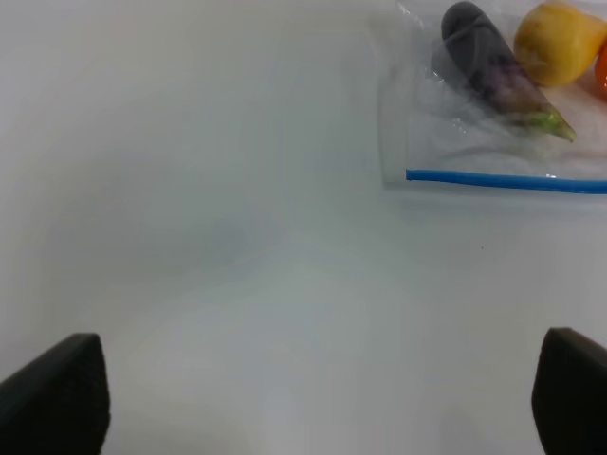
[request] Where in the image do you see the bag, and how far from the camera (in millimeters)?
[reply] (493,114), 402 mm
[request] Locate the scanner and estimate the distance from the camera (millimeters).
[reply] not in this picture
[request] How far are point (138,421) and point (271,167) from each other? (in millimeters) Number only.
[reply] 171
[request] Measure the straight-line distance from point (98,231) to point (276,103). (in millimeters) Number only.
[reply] 145
